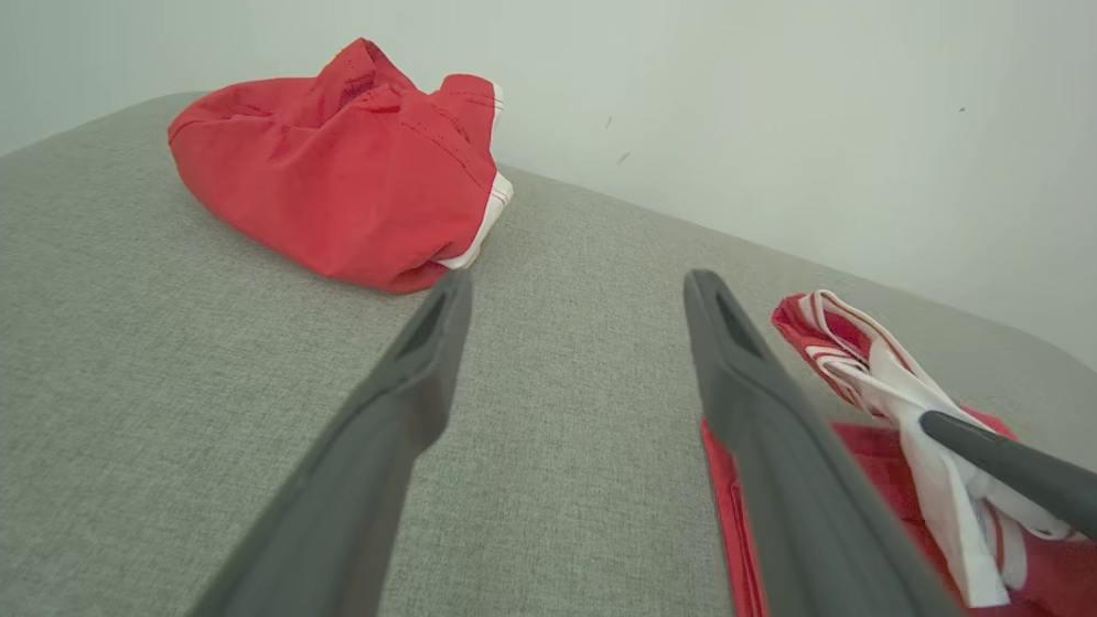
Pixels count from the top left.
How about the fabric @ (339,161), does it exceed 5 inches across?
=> yes
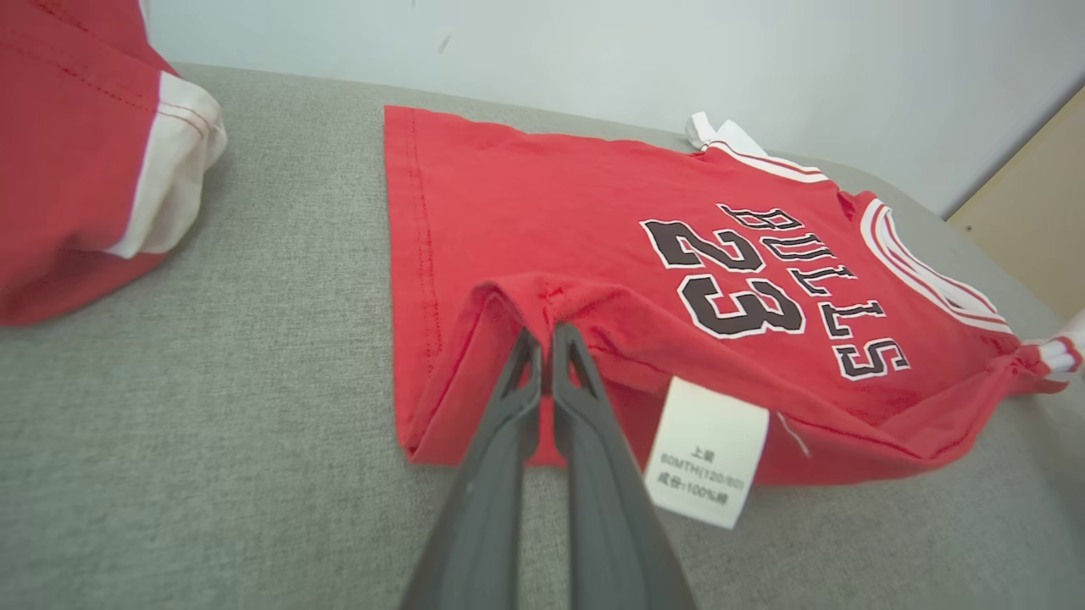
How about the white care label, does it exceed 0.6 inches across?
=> yes
